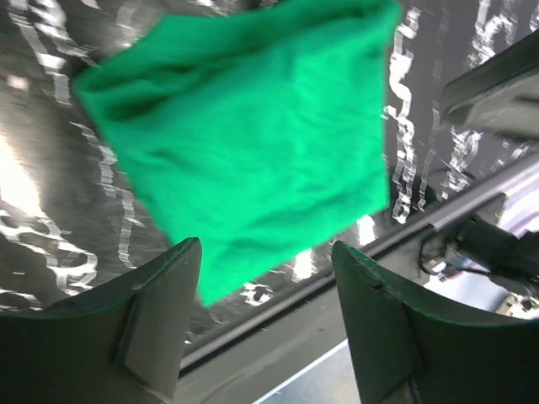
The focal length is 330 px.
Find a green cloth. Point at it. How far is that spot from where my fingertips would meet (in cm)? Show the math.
Where the fingertips would meet: pixel (266, 247), depth: about 14.9 cm
Green cloth: pixel (240, 121), depth: about 21.5 cm
Ahead = object depth - fingertip depth = 21.5 - 14.9 = 6.6 cm
Right of the fingertips: about -1.8 cm
Down from the fingertips: about -7.4 cm
Total distance = sqrt(ahead^2 + right^2 + down^2) = sqrt(6.6^2 + (-1.8)^2 + (-7.4)^2) = 10.1 cm
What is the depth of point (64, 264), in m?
0.232
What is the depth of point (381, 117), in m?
0.283
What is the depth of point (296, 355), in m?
0.429
